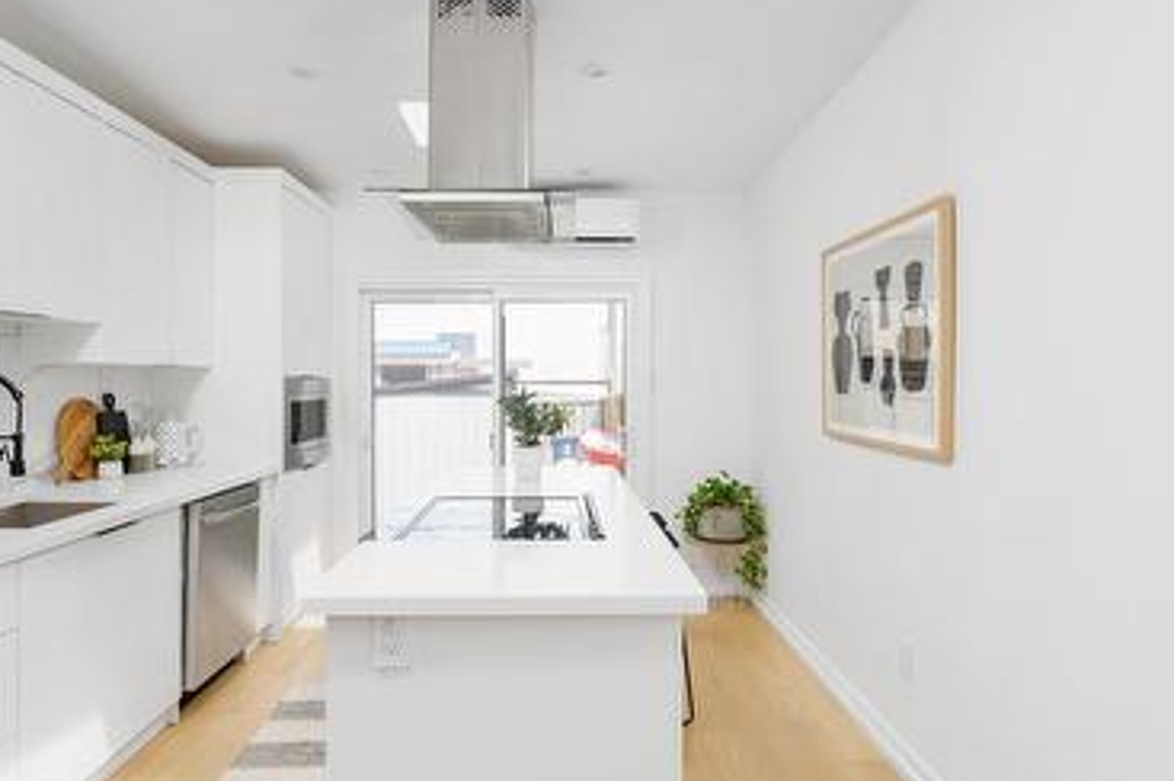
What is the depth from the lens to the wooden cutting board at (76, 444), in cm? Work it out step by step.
Edges: (78, 396), (72, 482)
Actual size across the line of sight: about 36.3 cm
Size in the image = sqrt((78 - 72)^2 + (482 - 396)^2) = 86 px
Focal length: about 770 px
Depth = focal length * actual size / size in the image = 770 * 36.3 / 86 = 325.0 cm
